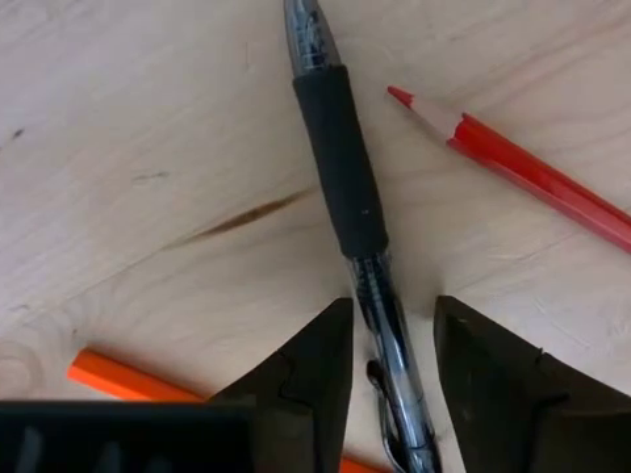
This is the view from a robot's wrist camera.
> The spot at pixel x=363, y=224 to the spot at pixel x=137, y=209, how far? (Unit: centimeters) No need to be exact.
5 centimeters
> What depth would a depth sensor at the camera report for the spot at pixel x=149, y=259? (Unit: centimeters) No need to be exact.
10 centimeters
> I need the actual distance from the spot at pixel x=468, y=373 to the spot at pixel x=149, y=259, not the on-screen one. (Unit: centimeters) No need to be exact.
7 centimeters
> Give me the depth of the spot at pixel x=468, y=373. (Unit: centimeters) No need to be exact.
8 centimeters
